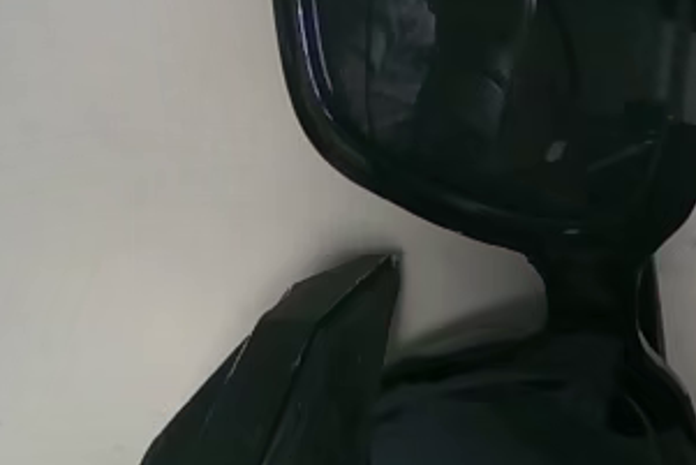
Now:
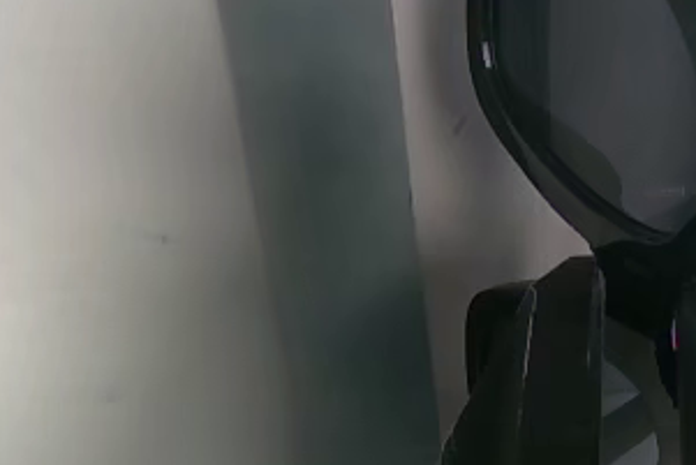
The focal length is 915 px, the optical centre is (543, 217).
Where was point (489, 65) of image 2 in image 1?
moved
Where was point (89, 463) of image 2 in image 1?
out of view
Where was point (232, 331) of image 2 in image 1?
out of view
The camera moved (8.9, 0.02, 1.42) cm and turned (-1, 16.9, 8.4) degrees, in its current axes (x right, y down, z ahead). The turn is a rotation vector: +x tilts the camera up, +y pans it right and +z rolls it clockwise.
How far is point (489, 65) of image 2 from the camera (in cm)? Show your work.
Match in image 1: it moved, so can't triangulate
Estimated depth ≈ 13.7 cm
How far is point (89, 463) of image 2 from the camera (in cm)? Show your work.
Match in image 1: out of view, so can't triangulate
Estimated depth ≈ 15.6 cm
